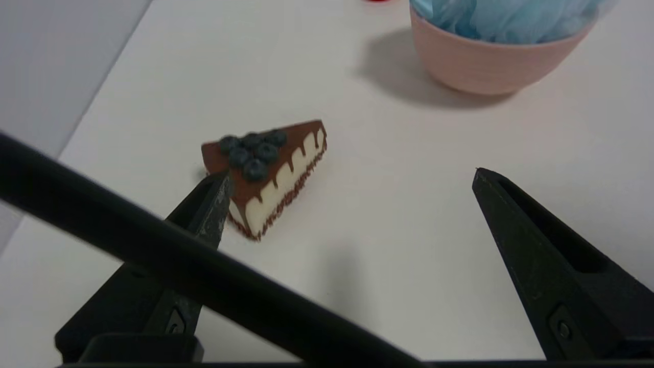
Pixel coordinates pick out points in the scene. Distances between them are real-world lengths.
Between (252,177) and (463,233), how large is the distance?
150mm

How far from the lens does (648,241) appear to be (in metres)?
0.216

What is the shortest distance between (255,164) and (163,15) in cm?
39.6

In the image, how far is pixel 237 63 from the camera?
0.382 metres

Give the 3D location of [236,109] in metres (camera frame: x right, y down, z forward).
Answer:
(-0.090, -0.078, 0.332)

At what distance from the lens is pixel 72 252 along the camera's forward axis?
244 mm

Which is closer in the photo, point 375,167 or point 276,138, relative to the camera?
point 276,138

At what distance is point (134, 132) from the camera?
322 mm

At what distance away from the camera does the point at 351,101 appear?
0.325m

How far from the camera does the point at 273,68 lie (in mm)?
371

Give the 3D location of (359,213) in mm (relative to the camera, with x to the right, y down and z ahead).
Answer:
(25, 20, 247)

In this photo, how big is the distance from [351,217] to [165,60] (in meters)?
0.317

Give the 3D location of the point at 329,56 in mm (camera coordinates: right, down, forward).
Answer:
(4, -149, 377)

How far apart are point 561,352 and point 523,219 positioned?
0.111 ft

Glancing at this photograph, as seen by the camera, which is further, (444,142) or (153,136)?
(153,136)

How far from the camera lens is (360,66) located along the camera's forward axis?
360mm

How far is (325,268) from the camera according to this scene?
0.732 ft

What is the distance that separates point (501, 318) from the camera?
0.195m

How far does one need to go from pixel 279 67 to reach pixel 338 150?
14.7 cm

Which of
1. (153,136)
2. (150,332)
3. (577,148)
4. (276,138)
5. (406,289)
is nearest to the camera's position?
(150,332)

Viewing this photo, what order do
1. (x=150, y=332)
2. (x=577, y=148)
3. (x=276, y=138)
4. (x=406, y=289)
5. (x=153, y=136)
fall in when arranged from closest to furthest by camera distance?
1. (x=150, y=332)
2. (x=406, y=289)
3. (x=276, y=138)
4. (x=577, y=148)
5. (x=153, y=136)

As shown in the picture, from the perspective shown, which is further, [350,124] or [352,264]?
[350,124]

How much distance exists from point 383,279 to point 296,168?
3.88 inches
